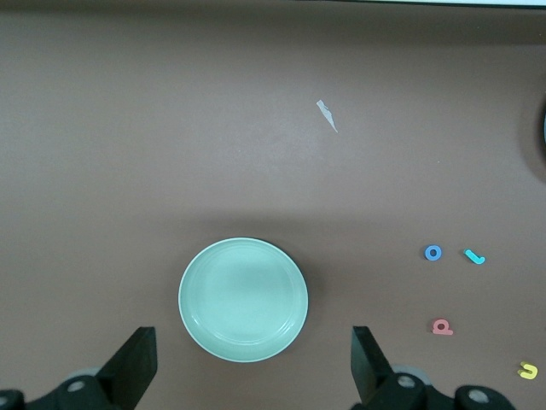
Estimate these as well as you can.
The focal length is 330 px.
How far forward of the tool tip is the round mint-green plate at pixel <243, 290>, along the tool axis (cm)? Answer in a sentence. The forward distance from the fingertips along the gripper's pointing direction to the round mint-green plate at pixel <243, 290> is 35.0 cm.
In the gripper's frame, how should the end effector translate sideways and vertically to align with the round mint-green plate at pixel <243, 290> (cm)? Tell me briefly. You'd move 4.1 cm to the left and 9.8 cm down.
